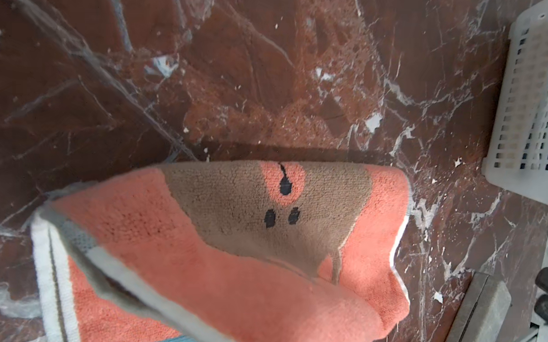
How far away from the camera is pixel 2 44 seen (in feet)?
0.458

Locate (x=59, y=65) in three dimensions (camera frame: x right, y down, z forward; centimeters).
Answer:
(-9.8, -4.4, 15.0)

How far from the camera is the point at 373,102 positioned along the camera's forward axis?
0.869 ft

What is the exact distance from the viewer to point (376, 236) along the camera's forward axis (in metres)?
0.252

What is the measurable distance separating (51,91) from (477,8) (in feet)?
1.294

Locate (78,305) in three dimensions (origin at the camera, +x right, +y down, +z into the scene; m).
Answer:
(-0.092, 0.060, 0.143)

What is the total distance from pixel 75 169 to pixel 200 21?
9.9cm

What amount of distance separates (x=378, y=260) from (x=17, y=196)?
0.247 metres

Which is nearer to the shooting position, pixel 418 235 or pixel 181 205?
pixel 181 205

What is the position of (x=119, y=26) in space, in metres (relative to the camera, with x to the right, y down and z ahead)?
(-0.075, -0.065, 0.162)

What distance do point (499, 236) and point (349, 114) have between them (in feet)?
1.203

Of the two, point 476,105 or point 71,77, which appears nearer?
point 71,77

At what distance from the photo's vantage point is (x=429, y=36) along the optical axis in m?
0.298

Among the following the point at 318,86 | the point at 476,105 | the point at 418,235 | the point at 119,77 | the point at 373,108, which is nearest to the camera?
the point at 119,77

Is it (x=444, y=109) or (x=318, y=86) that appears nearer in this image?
(x=318, y=86)

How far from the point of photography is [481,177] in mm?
390

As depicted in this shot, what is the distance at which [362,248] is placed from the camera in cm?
24.7

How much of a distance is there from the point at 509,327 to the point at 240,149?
0.620 m

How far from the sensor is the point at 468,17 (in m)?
0.332

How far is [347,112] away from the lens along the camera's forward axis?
24.9cm

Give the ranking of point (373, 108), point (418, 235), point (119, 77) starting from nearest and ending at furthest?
point (119, 77), point (373, 108), point (418, 235)

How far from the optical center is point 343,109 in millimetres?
247

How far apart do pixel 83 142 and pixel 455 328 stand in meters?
0.459
